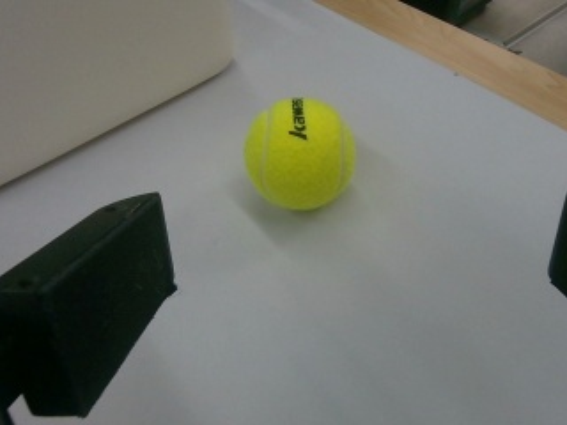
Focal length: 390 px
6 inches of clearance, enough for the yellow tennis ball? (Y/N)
Y
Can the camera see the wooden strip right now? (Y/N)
Y
